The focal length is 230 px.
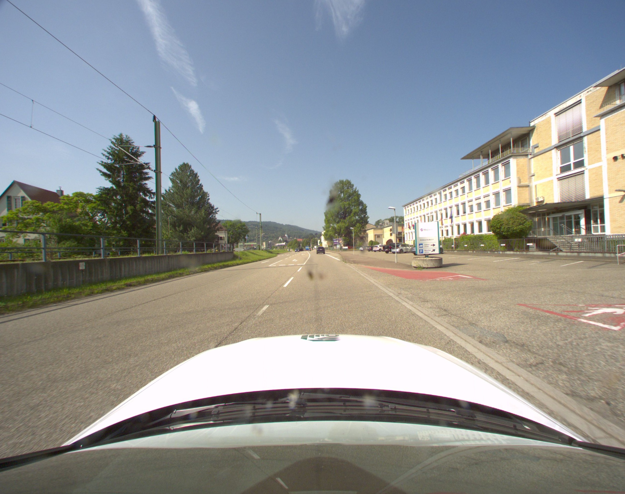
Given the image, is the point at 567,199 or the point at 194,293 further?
the point at 567,199

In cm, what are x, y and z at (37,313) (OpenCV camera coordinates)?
(-706, 169, 590)

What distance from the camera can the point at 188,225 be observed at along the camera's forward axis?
5798cm

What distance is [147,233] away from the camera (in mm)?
35090

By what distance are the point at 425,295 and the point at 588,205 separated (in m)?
28.3

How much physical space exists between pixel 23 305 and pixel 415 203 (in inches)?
2371

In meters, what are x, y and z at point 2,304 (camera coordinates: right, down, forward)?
(-8.08, 1.49, 6.01)

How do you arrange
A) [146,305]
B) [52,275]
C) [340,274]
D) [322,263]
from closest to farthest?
[146,305], [52,275], [340,274], [322,263]

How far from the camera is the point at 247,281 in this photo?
11236 millimetres

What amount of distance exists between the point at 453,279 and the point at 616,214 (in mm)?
21559

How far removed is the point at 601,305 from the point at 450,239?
128 feet

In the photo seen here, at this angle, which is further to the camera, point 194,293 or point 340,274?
point 340,274

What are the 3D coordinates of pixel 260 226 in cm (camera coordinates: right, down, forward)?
(-1533, -518, 6362)

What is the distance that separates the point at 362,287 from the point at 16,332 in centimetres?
875

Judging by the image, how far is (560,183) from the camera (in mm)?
25307

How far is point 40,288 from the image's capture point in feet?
25.5

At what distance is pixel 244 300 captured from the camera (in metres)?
6.83

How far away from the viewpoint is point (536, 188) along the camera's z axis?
27832 mm

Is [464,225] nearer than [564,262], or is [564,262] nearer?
[564,262]

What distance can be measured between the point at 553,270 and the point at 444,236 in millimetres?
35984

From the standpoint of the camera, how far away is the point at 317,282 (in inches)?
404

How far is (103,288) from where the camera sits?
8776mm

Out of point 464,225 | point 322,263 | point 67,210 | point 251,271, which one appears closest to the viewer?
point 251,271
